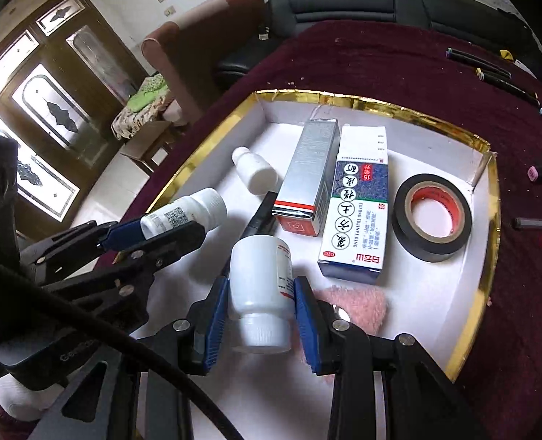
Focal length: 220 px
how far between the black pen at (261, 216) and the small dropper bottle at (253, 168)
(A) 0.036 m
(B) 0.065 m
A
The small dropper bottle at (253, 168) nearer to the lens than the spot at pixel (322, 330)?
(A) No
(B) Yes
A
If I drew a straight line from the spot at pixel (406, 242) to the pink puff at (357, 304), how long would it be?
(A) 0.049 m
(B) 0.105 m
A
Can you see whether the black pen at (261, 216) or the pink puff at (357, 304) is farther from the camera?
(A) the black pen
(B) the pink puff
A
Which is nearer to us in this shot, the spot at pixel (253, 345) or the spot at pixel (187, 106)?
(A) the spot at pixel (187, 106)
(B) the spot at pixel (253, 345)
B
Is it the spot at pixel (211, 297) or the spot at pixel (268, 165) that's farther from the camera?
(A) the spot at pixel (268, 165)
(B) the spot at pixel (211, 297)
A
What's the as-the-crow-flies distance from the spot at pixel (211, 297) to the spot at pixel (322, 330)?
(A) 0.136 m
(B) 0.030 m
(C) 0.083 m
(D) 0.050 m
D
